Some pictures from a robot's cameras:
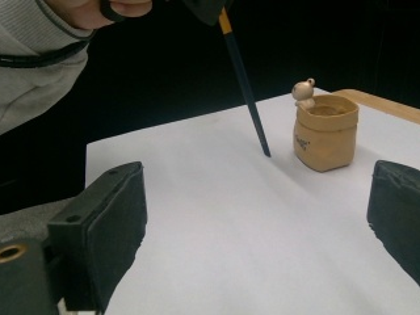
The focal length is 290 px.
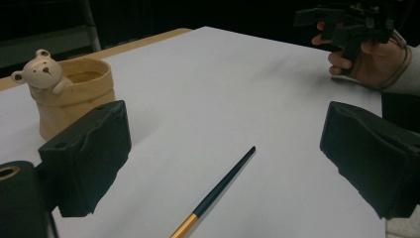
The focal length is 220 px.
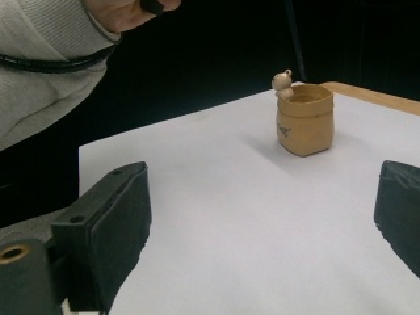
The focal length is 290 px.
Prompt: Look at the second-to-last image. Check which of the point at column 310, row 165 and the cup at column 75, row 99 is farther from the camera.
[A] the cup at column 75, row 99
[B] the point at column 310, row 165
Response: B

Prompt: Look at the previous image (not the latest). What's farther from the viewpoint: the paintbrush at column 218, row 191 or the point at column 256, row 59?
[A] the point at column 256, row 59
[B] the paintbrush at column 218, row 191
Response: A

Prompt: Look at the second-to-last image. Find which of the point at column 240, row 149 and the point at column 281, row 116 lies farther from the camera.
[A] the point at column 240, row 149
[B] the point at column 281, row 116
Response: B

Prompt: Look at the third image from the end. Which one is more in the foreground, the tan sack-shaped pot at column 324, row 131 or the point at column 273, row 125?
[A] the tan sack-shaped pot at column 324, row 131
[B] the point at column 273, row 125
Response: A

